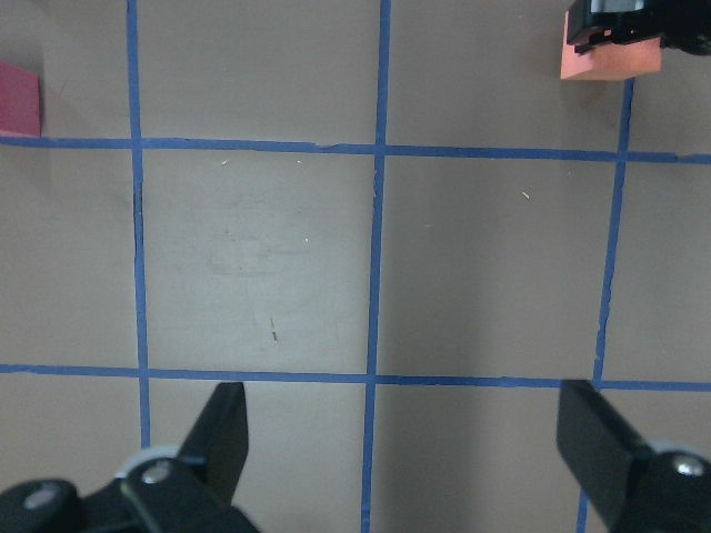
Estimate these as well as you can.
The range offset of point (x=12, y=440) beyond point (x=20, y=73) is 90 mm.
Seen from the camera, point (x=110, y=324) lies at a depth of 542 mm.
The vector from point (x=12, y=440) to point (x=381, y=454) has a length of 403 mm.
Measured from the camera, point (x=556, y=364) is 552 mm away.
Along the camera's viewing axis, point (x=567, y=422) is 139 mm out.
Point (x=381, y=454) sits 568 mm from the camera.
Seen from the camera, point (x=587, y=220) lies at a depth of 525 mm.
